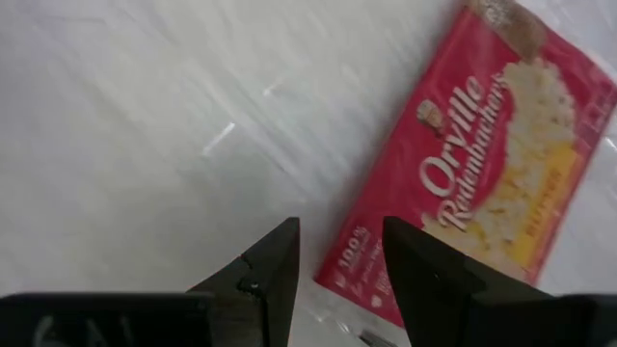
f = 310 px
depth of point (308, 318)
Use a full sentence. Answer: Seen from the camera, point (308, 318) lies at a depth of 12 centimeters.
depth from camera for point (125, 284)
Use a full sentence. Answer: Looking through the camera, point (125, 284) is about 10 centimeters away.
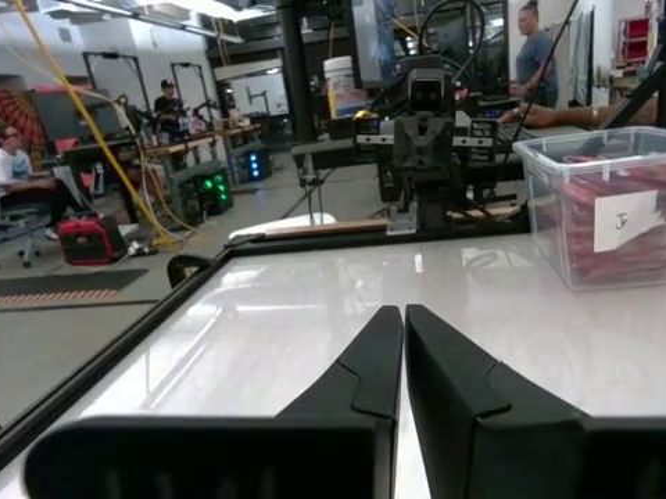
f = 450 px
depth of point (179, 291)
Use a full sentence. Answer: Seen from the camera, point (179, 291) lies at a depth of 66 centimeters.
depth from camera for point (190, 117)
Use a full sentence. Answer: Looking through the camera, point (190, 117) is about 499 centimeters away.
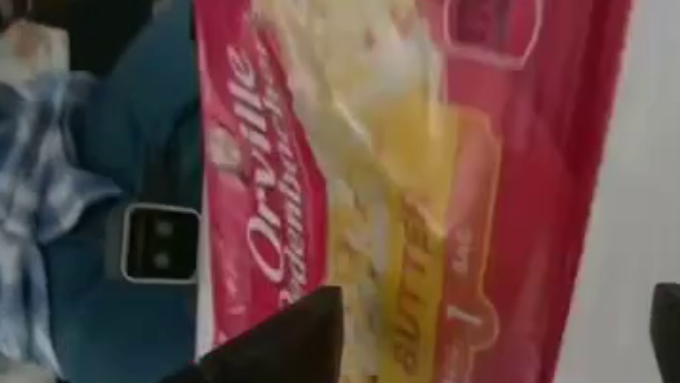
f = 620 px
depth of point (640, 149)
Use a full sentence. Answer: Seen from the camera, point (640, 149) lies at a depth of 19 centimeters.
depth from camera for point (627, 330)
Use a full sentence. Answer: Looking through the camera, point (627, 330) is about 18 centimeters away.
